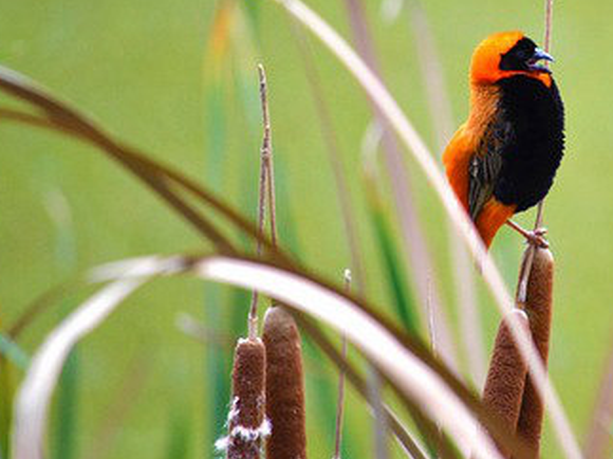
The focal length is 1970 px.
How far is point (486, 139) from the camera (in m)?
0.984
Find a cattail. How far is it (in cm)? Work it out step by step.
Position in the image: (539, 338)
Edges: (532, 452), (541, 249)
Size in the image = sqrt((541 - 532)^2 + (452 - 249)^2) = 203 px
Physical size: about 9.7 cm
Distance from the camera = focal length * physical size / size in the image = 1970 * 9.7 / 203 = 94.1 cm
